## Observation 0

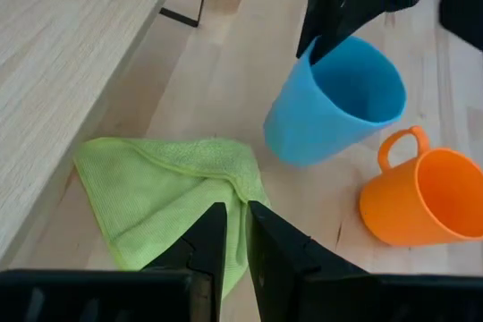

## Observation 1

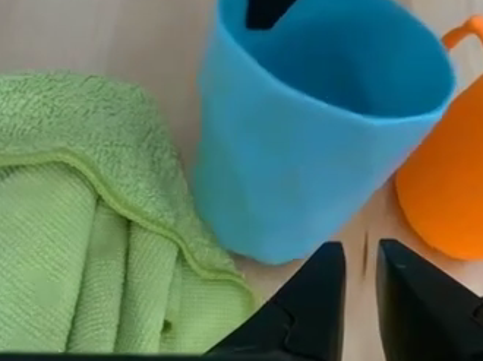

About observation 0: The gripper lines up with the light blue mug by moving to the right.
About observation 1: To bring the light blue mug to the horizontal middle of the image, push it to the left.
